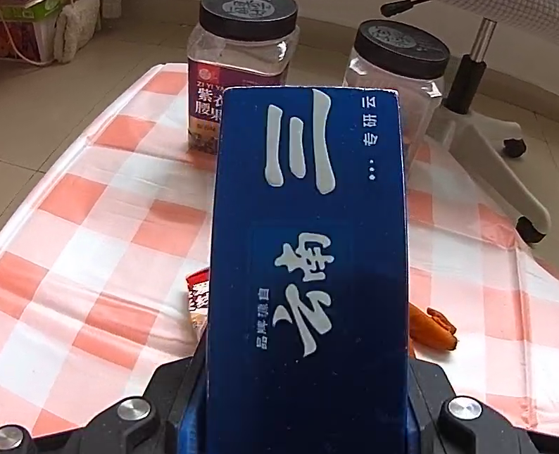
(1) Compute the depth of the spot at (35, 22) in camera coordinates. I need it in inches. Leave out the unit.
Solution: 38.1
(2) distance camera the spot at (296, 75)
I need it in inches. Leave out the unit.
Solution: 44.8
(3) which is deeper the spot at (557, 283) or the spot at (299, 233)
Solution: spot at (557, 283)
